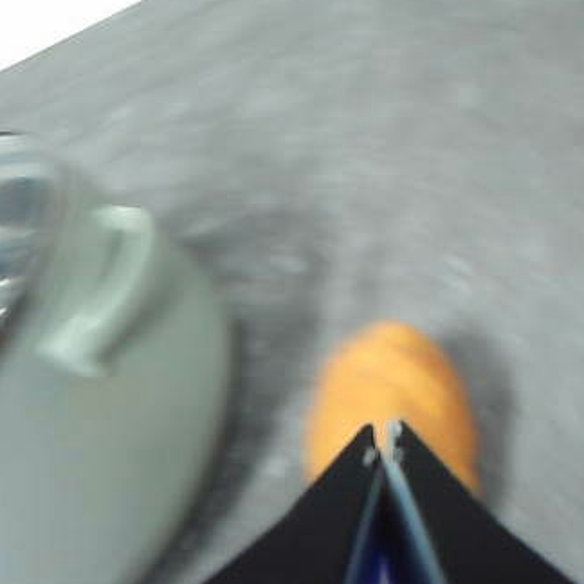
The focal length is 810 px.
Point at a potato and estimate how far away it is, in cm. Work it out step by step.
Pixel: (390, 393)
Edges: (315, 398), (473, 413)
Apparent span = sqrt((473 - 315)^2 + (413 - 398)^2) = 159 px
True span: about 6.2 cm
Distance from the camera = focal length * true span / apparent span = 810 * 6.2 / 159 = 31.6 cm
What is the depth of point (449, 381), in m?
0.31
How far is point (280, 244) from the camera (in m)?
0.48
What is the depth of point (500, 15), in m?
0.50
